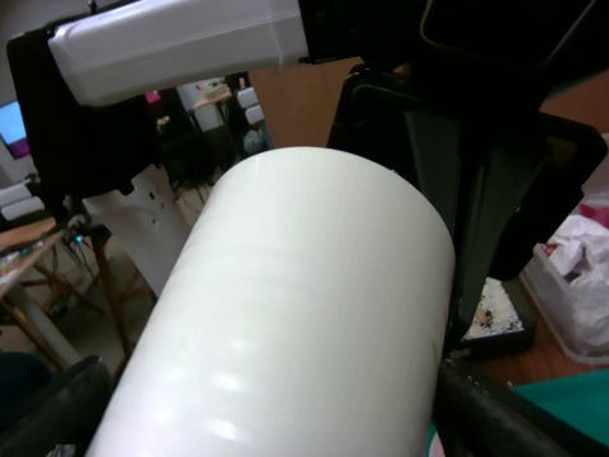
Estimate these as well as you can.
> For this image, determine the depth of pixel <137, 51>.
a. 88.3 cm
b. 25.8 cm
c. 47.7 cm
b. 25.8 cm
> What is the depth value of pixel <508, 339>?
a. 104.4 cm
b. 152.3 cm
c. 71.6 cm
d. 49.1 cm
d. 49.1 cm
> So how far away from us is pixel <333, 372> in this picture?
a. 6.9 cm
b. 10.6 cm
a. 6.9 cm
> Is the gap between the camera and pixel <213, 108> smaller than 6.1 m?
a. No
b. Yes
b. Yes
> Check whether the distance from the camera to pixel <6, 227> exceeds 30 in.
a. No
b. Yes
b. Yes
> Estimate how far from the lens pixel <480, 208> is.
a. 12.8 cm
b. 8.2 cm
a. 12.8 cm
